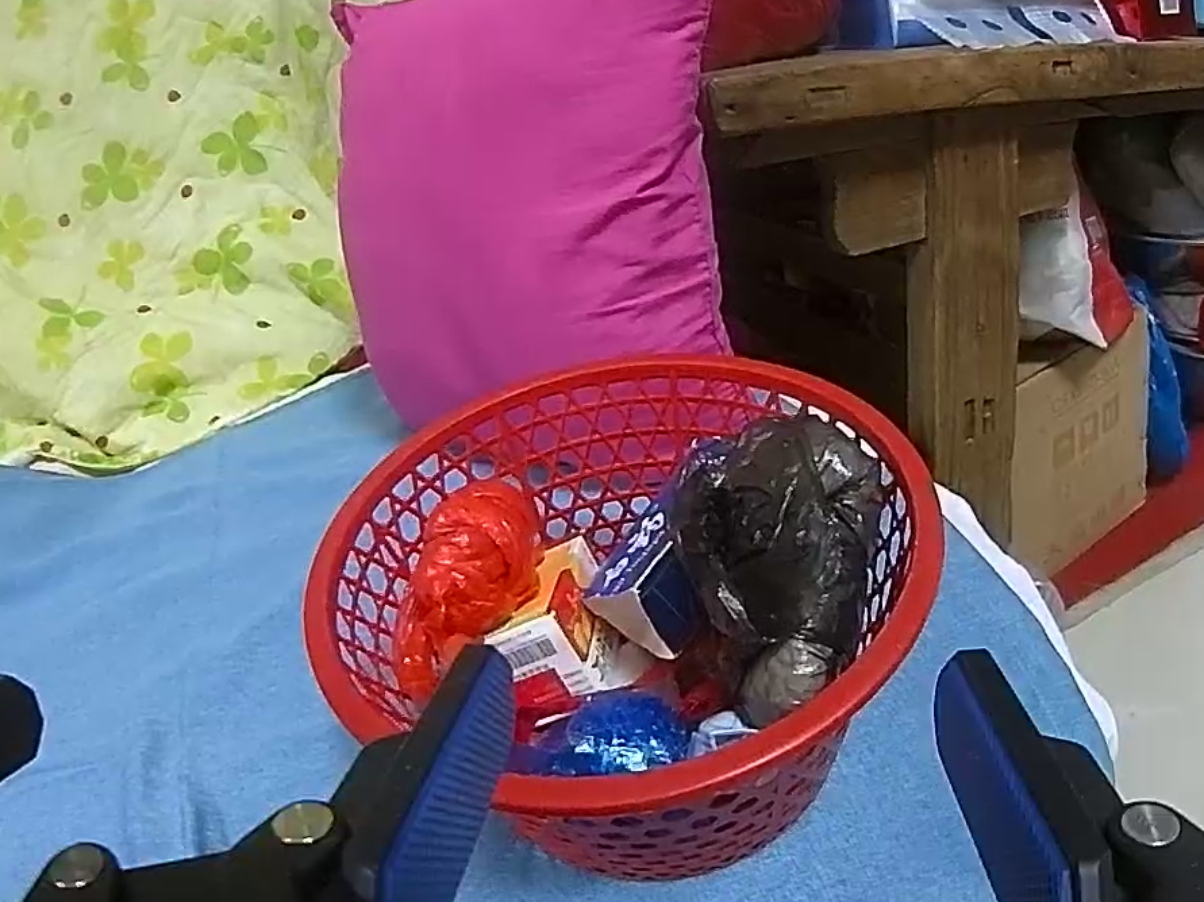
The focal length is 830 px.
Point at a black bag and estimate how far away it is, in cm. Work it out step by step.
Position in the image: (785, 539)
Endpoints: (699, 597), (878, 524)
Size in pixels = sqrt((878 - 699)^2 + (597 - 524)^2) = 193 px
Real size ≈ 6.8 cm
Distance = focal length * real size / size in pixels = 830 * 6.8 / 193 = 29.2 cm
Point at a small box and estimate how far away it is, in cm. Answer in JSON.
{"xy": [556, 632], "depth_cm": 32.3}
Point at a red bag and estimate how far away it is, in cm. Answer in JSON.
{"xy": [465, 554], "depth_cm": 32.2}
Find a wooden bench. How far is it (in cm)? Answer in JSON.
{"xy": [1083, 81], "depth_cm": 60.1}
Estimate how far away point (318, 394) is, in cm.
86.5
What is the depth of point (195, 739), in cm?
39.4
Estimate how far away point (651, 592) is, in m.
0.311
